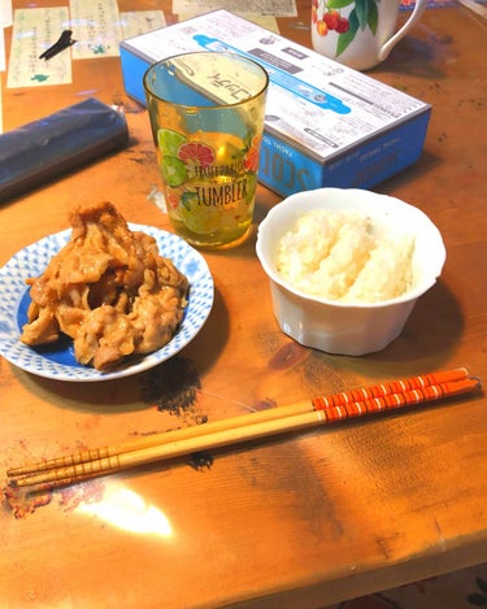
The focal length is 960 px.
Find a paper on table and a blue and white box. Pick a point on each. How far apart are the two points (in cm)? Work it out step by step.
Paper on table: pixel (34, 44), depth ≈ 83.6 cm
Blue and white box: pixel (300, 105), depth ≈ 65.0 cm
Gap in the image plane ≈ 23.8 cm
Depth gap = 83.6 − 65.0 = 18.6 cm
Straight-line distance = √(gap in the image plane² + depth gap²) = √(23.8² + 18.6²) = 30.2 cm
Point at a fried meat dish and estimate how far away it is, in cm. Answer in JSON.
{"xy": [107, 291], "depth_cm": 52.9}
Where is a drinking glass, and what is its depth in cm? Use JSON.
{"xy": [208, 140], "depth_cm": 57.9}
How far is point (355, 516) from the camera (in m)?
0.464
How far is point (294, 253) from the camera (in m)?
0.537
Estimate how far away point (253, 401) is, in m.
0.512
